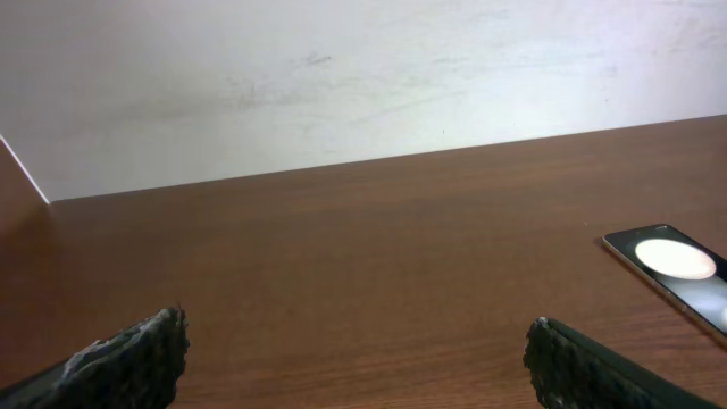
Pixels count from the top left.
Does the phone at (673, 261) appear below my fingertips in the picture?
No.

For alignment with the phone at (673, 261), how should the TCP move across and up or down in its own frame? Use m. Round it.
Shift 0.28m to the right and 0.12m down.

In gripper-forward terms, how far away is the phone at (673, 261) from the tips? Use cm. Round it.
Close to 20cm.

